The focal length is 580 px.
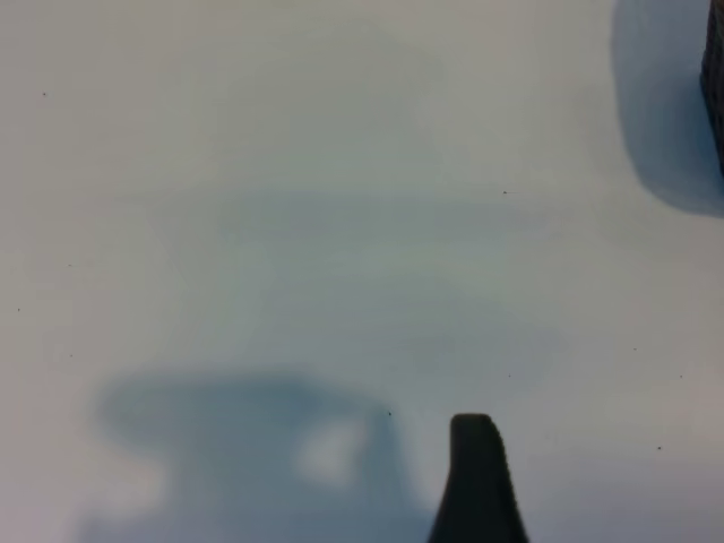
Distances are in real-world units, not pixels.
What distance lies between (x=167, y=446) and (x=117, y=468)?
28 mm

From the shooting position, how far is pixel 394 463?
299 millimetres

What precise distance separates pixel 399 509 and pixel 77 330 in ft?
0.657

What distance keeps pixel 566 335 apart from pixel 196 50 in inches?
12.18

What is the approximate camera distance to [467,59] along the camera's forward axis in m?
0.408

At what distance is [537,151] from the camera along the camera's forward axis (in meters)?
0.371

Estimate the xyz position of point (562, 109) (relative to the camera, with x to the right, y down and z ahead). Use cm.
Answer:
(12.8, -9.7, 38.7)

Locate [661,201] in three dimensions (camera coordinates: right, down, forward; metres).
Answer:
(0.176, -0.033, 0.355)

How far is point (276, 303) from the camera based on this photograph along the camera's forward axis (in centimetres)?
32.9

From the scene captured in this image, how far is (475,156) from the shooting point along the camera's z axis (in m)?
0.370

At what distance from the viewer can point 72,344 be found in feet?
1.068

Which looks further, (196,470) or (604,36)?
(604,36)

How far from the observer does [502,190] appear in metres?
0.358

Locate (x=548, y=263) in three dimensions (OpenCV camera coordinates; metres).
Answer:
(0.103, 0.004, 0.336)

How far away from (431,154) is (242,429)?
0.198 m

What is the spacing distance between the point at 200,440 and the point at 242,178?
0.156 m

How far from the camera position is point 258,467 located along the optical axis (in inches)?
11.89

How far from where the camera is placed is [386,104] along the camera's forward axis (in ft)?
1.276

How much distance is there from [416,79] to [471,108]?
0.043 m

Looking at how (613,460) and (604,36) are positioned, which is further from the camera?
(604,36)
